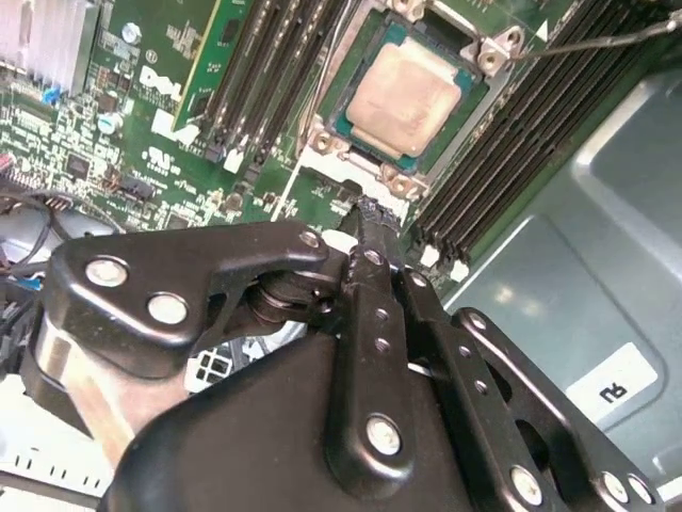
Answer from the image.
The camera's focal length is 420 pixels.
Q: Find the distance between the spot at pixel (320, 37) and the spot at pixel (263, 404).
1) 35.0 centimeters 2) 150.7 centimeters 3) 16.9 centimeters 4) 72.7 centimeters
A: 3) 16.9 centimeters
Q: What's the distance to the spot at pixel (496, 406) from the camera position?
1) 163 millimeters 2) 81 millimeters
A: 2) 81 millimeters
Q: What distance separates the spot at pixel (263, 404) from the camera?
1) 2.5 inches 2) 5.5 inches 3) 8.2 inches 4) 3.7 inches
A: 1) 2.5 inches
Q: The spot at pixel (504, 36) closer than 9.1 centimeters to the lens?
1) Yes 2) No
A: 2) No
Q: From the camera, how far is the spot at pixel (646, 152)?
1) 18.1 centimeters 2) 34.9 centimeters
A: 1) 18.1 centimeters
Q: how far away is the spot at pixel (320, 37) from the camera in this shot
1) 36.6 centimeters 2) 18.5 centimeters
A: 2) 18.5 centimeters
